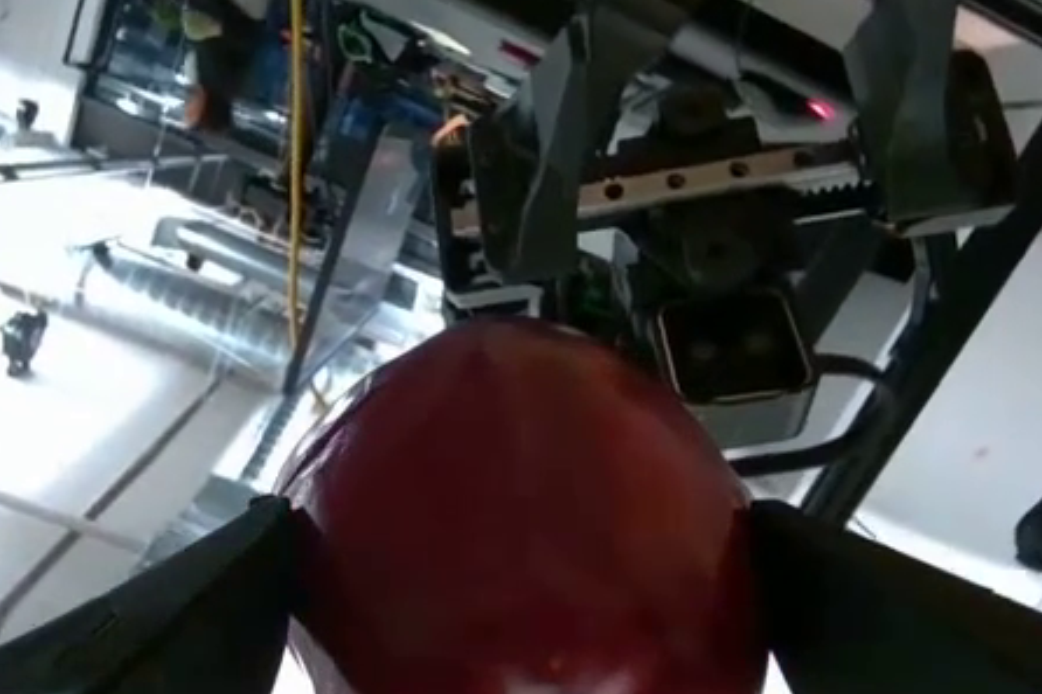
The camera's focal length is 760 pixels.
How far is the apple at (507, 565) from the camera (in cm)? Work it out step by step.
Actual size ≈ 5.7 cm
Edge pixels: (307, 565), (748, 565)
Apparent size = 748 - 307 = 441 px
Depth = focal length × actual size / apparent size = 760 × 5.7 / 441 = 9.8 cm
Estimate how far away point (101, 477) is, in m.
3.92
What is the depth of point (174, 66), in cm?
516.0
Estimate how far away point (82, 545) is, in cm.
356.9
